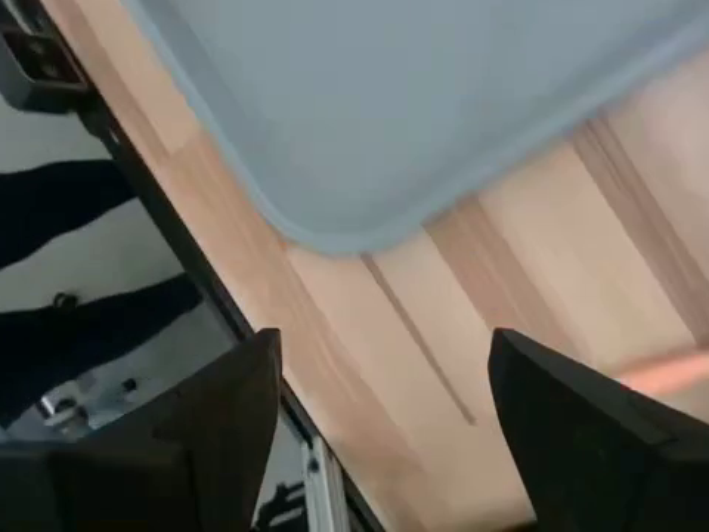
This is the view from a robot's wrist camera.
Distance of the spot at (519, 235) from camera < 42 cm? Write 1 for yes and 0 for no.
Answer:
1
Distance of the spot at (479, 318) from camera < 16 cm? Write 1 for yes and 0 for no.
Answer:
0
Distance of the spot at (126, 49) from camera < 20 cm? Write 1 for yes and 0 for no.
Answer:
0
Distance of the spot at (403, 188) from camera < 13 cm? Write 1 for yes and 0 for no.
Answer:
0
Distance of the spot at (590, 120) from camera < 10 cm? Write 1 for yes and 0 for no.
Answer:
0
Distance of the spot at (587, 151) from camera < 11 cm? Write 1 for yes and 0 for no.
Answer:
0
